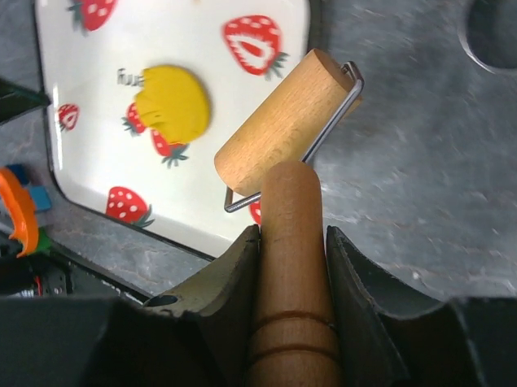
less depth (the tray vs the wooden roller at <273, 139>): The wooden roller.
